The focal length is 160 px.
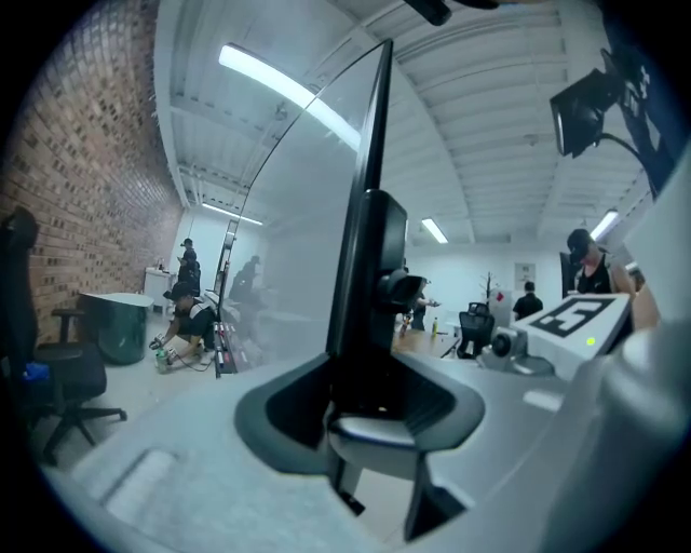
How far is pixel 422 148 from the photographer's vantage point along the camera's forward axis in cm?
139.5

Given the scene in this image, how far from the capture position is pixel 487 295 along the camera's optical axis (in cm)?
188.5

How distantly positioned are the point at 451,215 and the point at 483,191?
2.429 feet

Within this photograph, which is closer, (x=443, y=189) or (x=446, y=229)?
(x=443, y=189)

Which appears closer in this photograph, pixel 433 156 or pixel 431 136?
pixel 431 136

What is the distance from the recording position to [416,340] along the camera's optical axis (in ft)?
3.987

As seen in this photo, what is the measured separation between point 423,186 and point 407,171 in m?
0.361

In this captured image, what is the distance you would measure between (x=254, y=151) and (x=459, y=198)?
2827 millimetres

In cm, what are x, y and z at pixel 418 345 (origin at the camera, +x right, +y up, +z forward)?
(52.1, -52.8, 108.3)

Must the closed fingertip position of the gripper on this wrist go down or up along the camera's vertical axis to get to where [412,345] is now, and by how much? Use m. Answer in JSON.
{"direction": "down", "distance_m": 0.471}

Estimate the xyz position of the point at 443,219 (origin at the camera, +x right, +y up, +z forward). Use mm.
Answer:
(1759, 985, 2659)

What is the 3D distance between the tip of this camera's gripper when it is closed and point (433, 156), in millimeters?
2122

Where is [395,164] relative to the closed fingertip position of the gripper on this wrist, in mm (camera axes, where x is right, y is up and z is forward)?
(585, 1390, 1630)

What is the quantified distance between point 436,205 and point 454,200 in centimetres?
30.4

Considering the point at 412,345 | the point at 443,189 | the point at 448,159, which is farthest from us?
the point at 443,189

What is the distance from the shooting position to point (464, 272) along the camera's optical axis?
2.852m

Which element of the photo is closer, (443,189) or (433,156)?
(433,156)

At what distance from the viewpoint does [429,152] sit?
4.666 ft

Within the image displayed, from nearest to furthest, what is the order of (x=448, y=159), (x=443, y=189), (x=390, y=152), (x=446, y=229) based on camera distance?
1. (x=448, y=159)
2. (x=390, y=152)
3. (x=443, y=189)
4. (x=446, y=229)

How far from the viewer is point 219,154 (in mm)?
1687

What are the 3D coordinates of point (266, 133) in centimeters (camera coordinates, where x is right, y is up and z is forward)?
(-93.0, 160.7, 140.5)

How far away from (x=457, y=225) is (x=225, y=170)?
4.207m

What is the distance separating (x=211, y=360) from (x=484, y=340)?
2719mm

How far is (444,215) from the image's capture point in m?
2.514

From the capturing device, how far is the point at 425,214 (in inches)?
104.06

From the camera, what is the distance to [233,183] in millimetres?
2378
